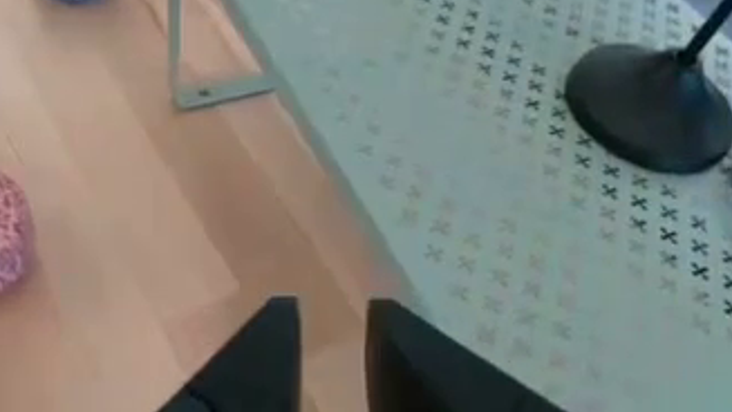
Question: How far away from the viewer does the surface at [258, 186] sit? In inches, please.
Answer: Roughly 16.5 in.

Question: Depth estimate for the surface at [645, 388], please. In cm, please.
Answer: Roughly 23.6 cm.

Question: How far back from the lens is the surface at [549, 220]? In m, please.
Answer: Roughly 0.270 m.

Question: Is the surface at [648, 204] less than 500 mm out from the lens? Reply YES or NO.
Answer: YES.

